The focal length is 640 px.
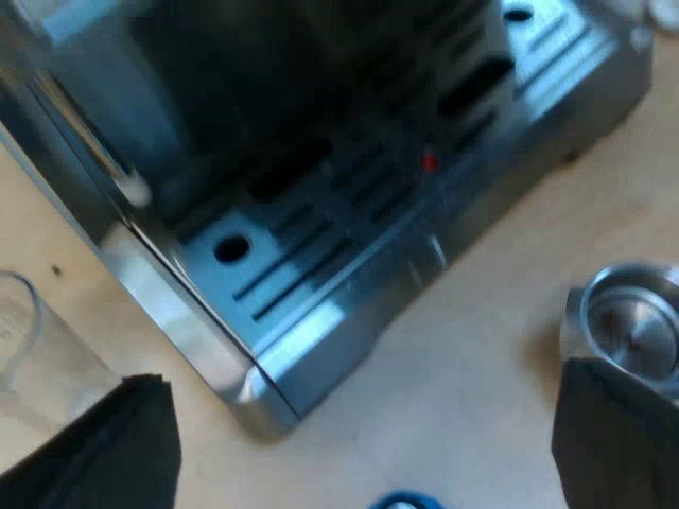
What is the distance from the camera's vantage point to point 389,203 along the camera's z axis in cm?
33.8

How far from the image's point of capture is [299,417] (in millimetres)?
346

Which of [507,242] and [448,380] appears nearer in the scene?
[448,380]

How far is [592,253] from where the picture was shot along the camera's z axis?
37.3 cm

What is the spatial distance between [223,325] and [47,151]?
0.11 meters

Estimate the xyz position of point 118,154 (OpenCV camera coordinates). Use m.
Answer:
(-0.110, -0.056, 0.309)

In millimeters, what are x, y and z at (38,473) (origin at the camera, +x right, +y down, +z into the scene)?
(-39, 26, 83)

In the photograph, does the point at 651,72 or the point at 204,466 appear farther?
the point at 651,72

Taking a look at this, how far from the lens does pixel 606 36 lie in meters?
0.37

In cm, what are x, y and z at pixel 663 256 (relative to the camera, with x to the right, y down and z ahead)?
(17.9, -0.8, 36.8)

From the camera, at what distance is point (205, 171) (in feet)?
1.19

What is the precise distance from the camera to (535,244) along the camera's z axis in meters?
0.38

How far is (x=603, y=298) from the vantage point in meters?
0.31

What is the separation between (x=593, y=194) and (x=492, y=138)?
8.6 cm

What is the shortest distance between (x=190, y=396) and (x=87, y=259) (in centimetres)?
12.2

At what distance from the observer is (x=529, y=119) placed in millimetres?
352

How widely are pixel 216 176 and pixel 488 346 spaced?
17.7 centimetres

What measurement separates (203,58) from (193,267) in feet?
0.34

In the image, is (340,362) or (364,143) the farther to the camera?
(364,143)

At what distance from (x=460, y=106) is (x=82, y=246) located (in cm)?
25.3

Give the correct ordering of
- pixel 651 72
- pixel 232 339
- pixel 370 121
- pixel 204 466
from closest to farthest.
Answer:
pixel 232 339 < pixel 204 466 < pixel 370 121 < pixel 651 72

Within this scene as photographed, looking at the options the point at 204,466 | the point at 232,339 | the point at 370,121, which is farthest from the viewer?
the point at 370,121

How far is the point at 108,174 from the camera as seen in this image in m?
0.32
